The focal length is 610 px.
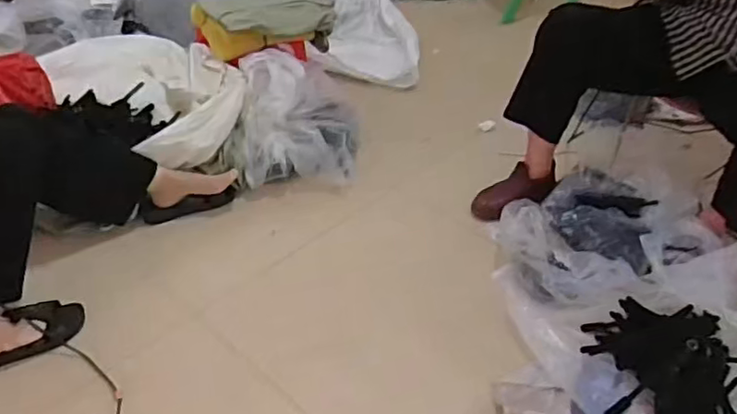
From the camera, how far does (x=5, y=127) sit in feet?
3.555

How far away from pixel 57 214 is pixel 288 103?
0.574m

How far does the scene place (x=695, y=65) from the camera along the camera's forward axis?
125.6 cm

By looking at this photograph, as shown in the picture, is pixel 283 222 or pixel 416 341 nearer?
pixel 416 341

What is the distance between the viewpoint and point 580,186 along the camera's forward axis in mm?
1392

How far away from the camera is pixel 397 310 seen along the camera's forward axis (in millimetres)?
1194

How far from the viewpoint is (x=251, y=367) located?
3.586 ft

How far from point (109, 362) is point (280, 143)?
622mm

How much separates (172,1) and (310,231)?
3.690 ft

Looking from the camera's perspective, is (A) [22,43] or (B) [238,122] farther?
(A) [22,43]

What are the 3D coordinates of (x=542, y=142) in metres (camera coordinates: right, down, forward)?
(0.393, -0.145, 1.378)

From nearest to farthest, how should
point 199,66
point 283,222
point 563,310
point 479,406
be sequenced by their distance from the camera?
point 479,406 → point 563,310 → point 283,222 → point 199,66

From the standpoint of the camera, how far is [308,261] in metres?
1.335

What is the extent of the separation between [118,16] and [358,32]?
2.580 feet

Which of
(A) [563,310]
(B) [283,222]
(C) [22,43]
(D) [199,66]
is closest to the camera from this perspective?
(A) [563,310]

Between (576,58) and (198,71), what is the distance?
2.978 feet

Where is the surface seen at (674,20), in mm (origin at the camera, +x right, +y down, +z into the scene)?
(642, -390, 1282)

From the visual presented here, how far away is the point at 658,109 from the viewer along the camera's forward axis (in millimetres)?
1829

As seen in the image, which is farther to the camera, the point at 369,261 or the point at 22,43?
the point at 22,43

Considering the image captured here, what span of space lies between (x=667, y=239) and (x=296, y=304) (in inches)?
31.36

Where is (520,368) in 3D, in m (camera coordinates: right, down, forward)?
(0.270, 0.286, 1.084)

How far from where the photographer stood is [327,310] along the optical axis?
3.963 ft

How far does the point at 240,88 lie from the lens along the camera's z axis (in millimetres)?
1513
